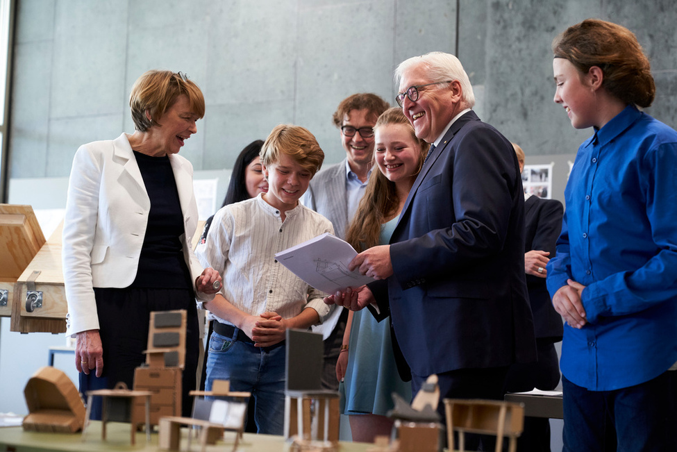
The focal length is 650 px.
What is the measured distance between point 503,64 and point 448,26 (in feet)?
1.94

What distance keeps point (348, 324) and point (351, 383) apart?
291 millimetres

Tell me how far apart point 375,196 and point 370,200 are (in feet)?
0.08

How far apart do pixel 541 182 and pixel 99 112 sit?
4.24 metres

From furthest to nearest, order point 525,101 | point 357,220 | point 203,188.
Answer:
point 203,188 → point 525,101 → point 357,220

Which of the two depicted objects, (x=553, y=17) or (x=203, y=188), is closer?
(x=553, y=17)

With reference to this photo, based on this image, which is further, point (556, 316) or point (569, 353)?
point (556, 316)

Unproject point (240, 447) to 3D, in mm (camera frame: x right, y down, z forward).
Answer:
(-184, 416, 1218)

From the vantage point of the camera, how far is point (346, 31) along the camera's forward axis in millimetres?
5488

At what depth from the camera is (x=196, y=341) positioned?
2.12 metres

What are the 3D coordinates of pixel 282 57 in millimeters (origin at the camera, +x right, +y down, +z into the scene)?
(-496, -1481, 5715)

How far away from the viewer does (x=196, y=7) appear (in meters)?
6.06

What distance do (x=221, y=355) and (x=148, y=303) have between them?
44 centimetres

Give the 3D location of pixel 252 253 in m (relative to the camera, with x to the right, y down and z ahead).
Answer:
(-0.32, 0.10, 2.45)

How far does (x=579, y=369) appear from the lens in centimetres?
167

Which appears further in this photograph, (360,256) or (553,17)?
(553,17)

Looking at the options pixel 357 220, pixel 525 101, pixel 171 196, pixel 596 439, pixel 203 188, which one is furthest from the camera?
pixel 203 188

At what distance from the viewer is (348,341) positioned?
2762 millimetres

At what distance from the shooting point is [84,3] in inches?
258

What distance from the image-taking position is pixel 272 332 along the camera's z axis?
7.37ft

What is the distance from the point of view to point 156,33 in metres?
6.20

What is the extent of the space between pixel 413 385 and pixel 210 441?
0.73 m

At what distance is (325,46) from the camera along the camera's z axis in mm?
5562
